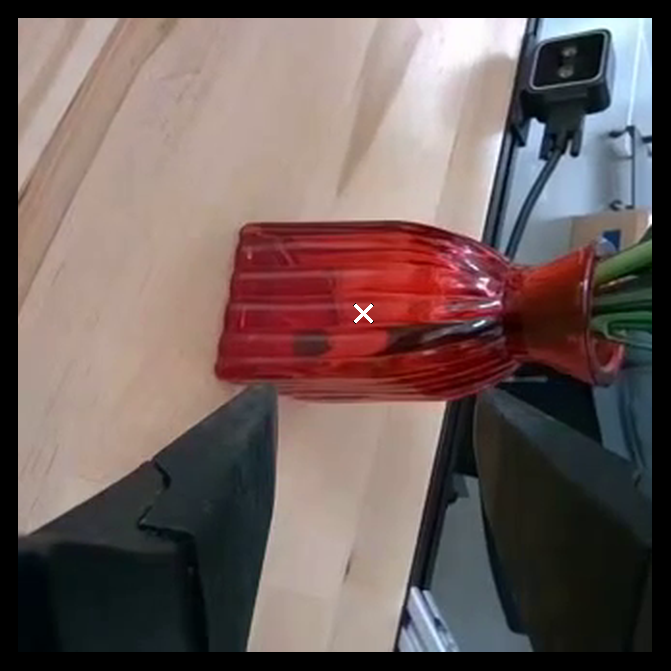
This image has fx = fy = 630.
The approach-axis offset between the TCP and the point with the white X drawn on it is 2.6 in.
